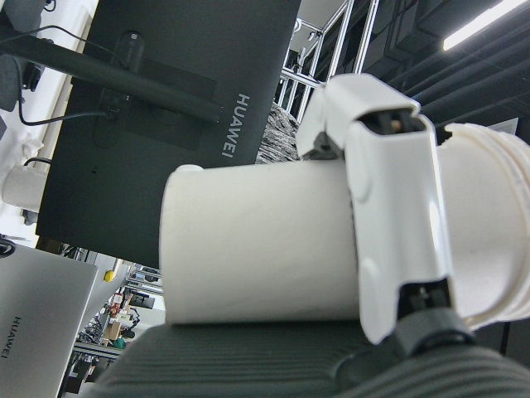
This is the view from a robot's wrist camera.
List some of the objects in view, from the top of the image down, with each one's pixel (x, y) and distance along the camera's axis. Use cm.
white paper roll: [485, 172], 11.6 cm
black Huawei monitor: [107, 178], 62.1 cm
white paper roll: [274, 241], 10.7 cm
silver Huawei laptop: [44, 296], 67.4 cm

